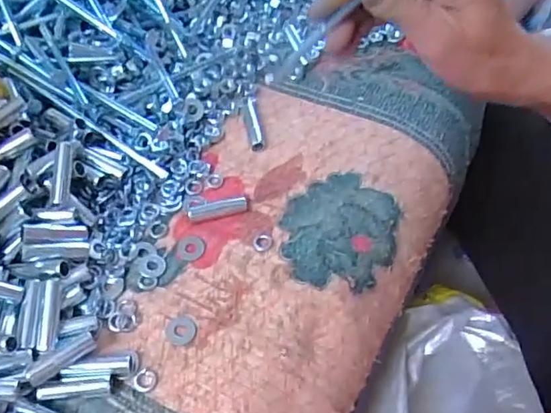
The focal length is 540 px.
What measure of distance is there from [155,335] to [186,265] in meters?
0.05

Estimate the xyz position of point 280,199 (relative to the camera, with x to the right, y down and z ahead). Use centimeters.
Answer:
(0.2, -0.4, 39.8)

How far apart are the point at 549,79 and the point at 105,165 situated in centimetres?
28.6

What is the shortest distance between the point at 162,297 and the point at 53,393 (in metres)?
0.09

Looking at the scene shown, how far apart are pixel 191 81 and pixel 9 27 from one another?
0.470 feet

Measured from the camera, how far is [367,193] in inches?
15.65

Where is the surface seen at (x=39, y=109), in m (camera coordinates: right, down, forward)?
(-0.177, -0.072, 0.387)

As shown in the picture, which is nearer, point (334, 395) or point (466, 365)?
point (334, 395)

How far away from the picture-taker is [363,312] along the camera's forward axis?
363mm

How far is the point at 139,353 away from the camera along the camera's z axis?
0.33 metres

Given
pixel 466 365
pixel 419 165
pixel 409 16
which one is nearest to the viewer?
pixel 409 16

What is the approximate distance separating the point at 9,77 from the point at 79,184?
101 mm

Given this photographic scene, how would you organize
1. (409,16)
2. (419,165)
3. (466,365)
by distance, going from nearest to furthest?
(409,16)
(419,165)
(466,365)

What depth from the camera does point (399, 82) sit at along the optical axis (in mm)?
458

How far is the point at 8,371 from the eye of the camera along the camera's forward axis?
11.46 inches

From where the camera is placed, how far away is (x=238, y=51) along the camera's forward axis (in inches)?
18.13

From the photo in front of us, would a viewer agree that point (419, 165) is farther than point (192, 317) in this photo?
Yes

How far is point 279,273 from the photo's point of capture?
1.177 ft

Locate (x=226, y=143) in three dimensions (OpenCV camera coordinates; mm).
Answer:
(-41, -49, 432)

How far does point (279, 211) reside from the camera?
15.43 inches

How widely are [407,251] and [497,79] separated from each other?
13.1 cm

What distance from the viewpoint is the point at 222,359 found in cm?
32.3
